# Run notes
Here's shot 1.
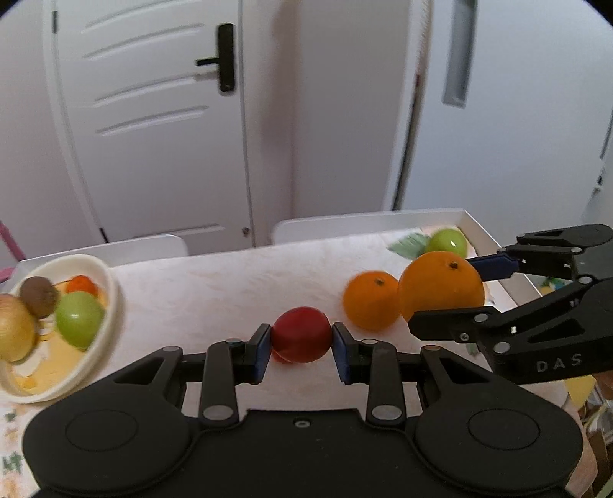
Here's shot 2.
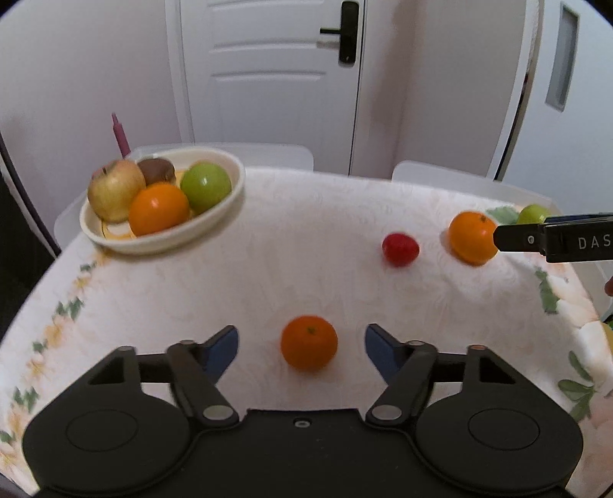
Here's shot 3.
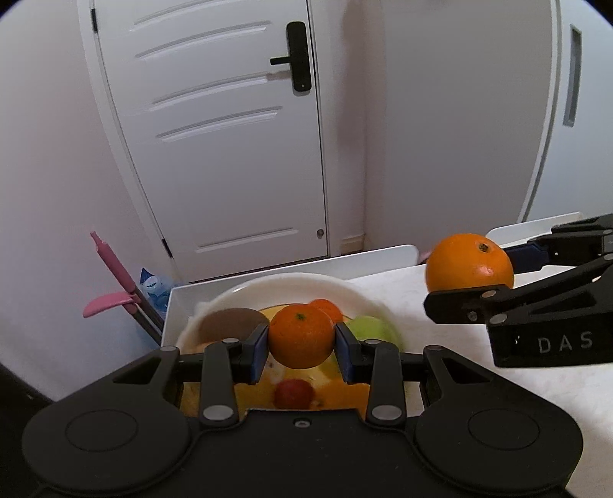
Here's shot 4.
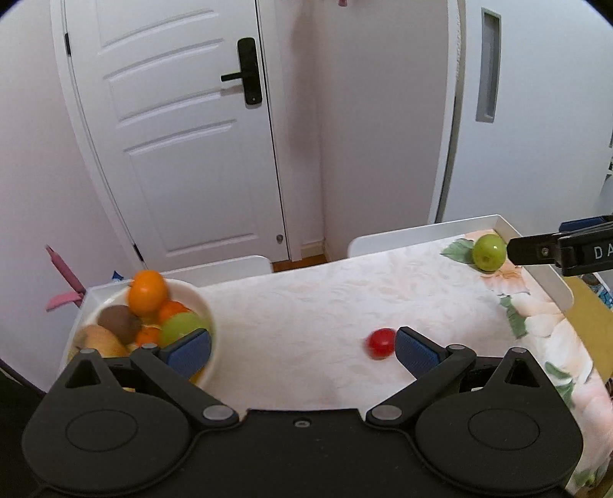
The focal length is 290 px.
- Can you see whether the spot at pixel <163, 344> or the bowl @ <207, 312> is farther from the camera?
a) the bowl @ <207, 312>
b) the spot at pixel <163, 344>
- a
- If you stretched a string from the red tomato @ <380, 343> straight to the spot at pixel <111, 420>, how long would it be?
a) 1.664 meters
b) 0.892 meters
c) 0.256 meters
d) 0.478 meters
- c
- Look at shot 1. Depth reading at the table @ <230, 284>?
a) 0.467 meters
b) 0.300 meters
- b
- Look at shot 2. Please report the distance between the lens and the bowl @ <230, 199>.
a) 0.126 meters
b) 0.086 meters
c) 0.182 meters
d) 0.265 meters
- d
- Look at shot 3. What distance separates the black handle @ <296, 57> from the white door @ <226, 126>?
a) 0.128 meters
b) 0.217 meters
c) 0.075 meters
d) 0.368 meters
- d
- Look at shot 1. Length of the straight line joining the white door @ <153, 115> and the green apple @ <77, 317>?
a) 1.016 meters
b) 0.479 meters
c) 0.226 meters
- a
